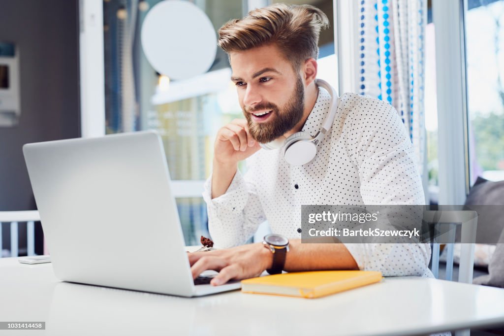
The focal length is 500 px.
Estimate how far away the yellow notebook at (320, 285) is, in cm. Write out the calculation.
Edges: (240, 287), (379, 282)
Real span: about 23.5 cm
Span in pixels = sqrt((379 - 240)^2 + (287 - 282)^2) = 139 px
Depth = focal length * real span / span in pixels = 500 * 23.5 / 139 = 84.5 cm
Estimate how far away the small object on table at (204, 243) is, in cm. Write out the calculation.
Edges: (197, 249), (212, 249)
Real span: about 3.7 cm
Span in pixels = 212 - 197 = 15 px
Depth = focal length * real span / span in pixels = 500 * 3.7 / 15 = 123.3 cm
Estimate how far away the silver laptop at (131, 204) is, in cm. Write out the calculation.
Edges: (23, 145), (239, 287)
Real span: about 43.2 cm
Span in pixels = sqrt((239 - 23)^2 + (287 - 145)^2) = 258 px
Depth = focal length * real span / span in pixels = 500 * 43.2 / 258 = 83.7 cm
